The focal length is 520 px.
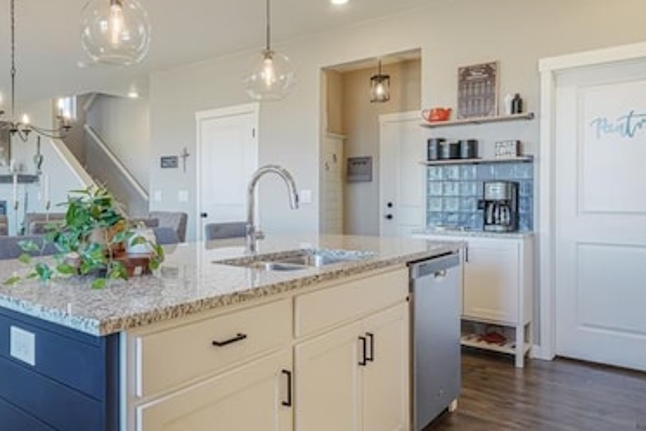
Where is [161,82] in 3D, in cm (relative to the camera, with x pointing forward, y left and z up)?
(604, 199, 164)

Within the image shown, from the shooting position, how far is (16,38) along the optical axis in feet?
15.2

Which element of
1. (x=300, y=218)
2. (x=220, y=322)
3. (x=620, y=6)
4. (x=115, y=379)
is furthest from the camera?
(x=300, y=218)

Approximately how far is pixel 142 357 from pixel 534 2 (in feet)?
12.5

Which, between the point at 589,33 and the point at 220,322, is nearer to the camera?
the point at 220,322

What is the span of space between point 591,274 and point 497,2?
2.05 m

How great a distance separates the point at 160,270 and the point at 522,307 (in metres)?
2.73

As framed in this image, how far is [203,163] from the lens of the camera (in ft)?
18.9

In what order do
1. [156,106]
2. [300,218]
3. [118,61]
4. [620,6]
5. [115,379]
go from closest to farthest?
1. [115,379]
2. [118,61]
3. [620,6]
4. [300,218]
5. [156,106]

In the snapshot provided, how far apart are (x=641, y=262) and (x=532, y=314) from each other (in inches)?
29.0

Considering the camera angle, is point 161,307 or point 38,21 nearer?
point 161,307

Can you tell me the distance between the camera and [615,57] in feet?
11.9

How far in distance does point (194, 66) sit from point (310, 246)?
3861mm

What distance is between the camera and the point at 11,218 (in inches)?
324

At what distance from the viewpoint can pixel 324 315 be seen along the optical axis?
179 centimetres

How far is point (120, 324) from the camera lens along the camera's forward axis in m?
1.06

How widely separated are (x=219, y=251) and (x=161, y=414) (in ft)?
4.15

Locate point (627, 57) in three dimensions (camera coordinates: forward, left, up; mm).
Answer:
(3591, -1914, 1021)

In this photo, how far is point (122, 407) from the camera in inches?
43.4

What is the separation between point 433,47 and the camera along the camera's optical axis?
430 cm

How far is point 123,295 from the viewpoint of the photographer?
1.30 m

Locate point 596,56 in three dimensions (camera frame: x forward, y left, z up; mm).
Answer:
(3669, -1770, 1063)

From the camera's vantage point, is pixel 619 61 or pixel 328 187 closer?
pixel 619 61
